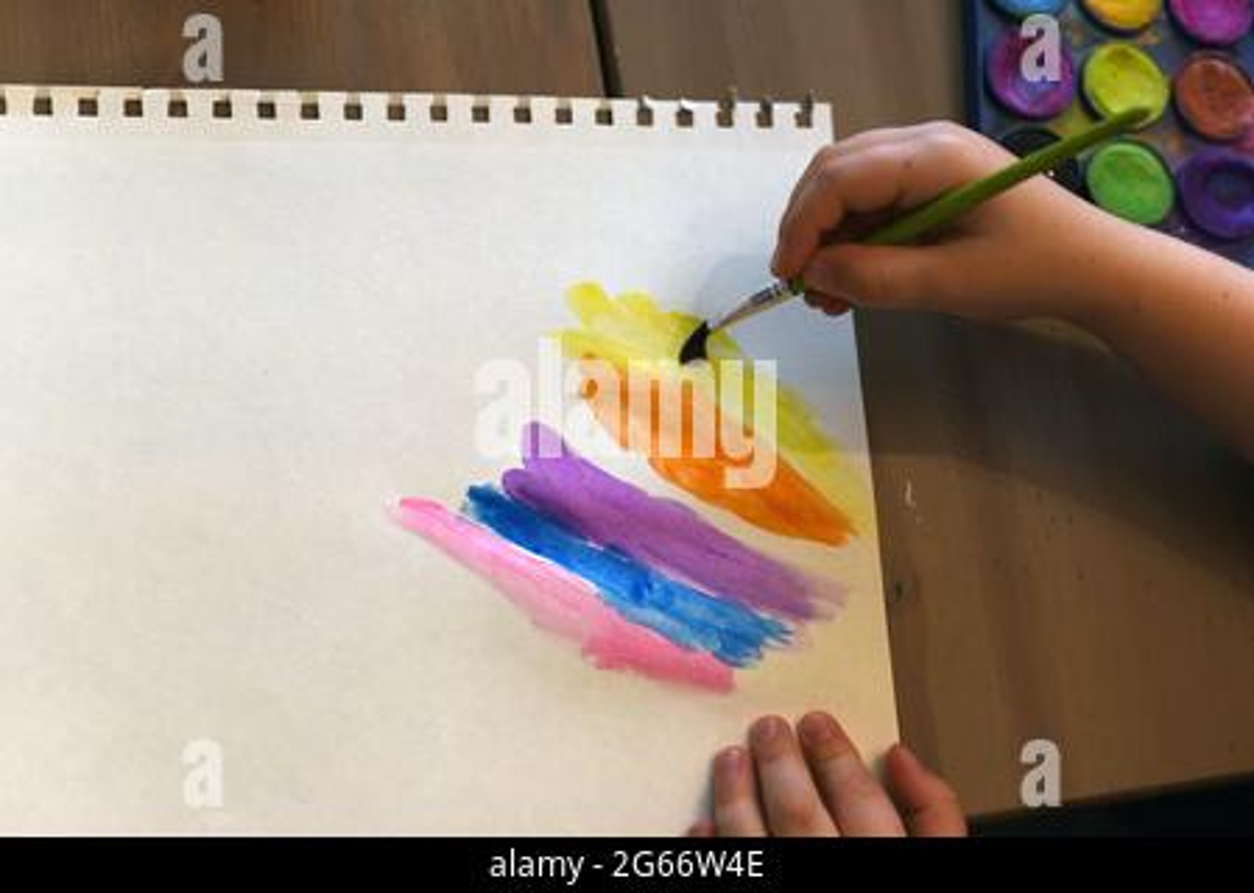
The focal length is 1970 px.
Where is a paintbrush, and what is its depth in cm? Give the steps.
Location: (925, 221)
Edge pixels: (680, 355), (1143, 110)
Span in pixels = √((1143 - 680)² + (355 - 110)²) = 524 px
Real span ≈ 15.3 cm
Depth = focal length · real span / span in pixels = 1970 · 15.3 / 524 = 57.5 cm
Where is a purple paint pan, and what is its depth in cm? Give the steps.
Location: (1023, 87)
Edge pixels: (990, 54), (1065, 107)
Span in pixels = √((1065 - 990)² + (107 - 54)²) = 92 px
Real span ≈ 3.0 cm
Depth = focal length · real span / span in pixels = 1970 · 3.0 / 92 = 64.2 cm
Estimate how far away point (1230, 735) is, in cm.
59.7
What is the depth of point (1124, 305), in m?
0.601
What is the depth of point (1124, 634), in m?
0.602
